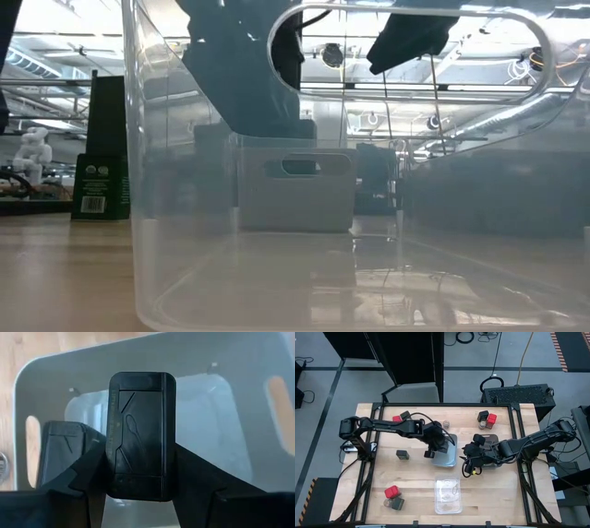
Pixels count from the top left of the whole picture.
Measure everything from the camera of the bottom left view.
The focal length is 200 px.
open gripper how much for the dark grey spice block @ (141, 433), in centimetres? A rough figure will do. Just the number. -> 3
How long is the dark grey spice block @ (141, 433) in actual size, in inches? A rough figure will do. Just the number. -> 2
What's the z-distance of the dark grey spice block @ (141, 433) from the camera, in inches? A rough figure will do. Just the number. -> 3
